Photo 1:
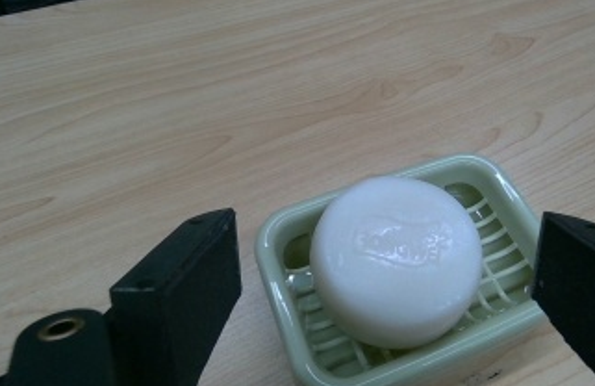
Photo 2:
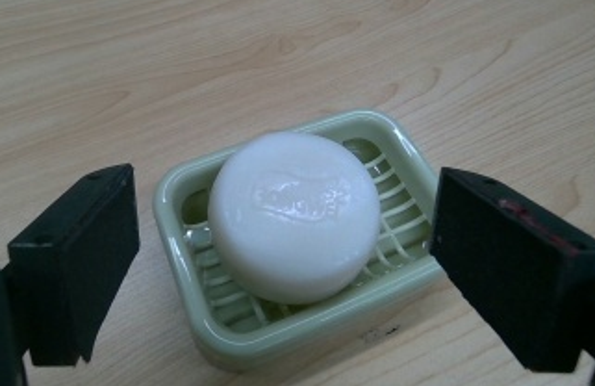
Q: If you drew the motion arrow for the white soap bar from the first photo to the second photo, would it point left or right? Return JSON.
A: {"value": "left"}
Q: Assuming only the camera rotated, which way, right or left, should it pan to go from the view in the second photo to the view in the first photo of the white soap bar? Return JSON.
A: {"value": "left"}
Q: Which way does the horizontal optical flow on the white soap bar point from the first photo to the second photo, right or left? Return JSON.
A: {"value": "left"}
